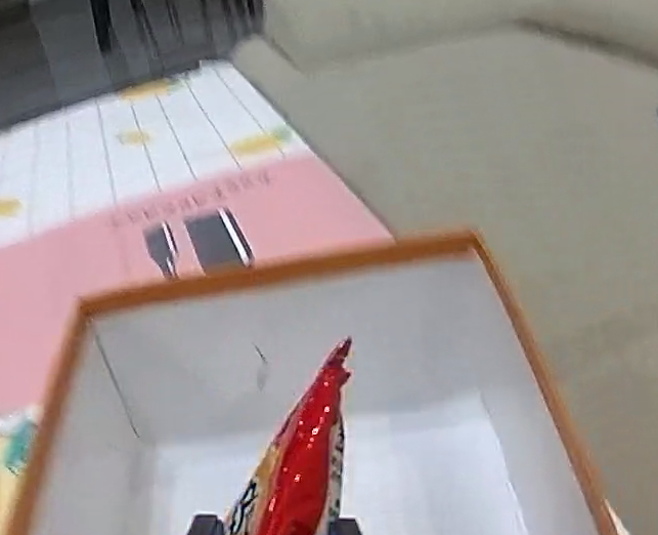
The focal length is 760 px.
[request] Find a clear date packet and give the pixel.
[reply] not in the image
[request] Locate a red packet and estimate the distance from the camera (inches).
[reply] (291, 484), 5.3 inches
